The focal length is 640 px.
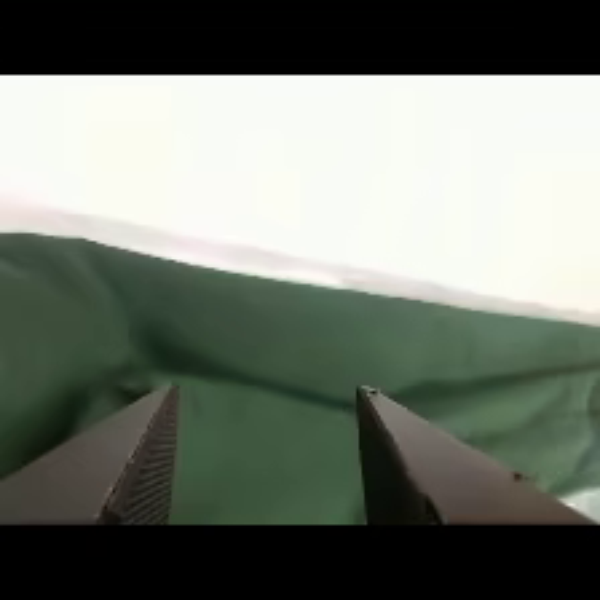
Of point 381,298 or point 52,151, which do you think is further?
point 381,298

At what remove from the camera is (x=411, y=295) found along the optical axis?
397 mm

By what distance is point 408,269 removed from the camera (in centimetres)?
38.9

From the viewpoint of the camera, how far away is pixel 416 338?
0.401m

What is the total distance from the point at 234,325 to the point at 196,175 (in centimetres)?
7.0

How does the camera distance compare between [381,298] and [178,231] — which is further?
[381,298]

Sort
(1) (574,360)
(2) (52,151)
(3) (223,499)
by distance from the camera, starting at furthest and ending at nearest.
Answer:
(1) (574,360), (3) (223,499), (2) (52,151)

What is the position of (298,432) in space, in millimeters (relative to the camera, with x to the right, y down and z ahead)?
(10, 65, 343)

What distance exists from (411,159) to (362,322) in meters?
0.097

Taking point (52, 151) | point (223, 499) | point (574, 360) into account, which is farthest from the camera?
point (574, 360)

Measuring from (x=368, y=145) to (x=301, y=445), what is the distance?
16.3cm

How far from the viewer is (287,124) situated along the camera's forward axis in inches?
11.59

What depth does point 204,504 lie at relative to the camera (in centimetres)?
30.6

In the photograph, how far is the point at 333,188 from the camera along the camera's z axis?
327 mm

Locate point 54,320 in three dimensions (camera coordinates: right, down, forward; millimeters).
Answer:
(-80, 3, 228)

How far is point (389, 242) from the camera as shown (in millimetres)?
371

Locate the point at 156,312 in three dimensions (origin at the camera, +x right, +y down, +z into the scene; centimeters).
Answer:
(-5.1, 0.1, 26.7)

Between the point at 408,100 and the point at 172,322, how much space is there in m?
0.181

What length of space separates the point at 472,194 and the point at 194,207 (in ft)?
0.720

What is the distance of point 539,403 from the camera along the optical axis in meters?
0.536

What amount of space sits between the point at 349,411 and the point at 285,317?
83mm

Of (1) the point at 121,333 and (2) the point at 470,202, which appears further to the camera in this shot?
(2) the point at 470,202

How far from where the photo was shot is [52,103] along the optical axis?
0.716 feet
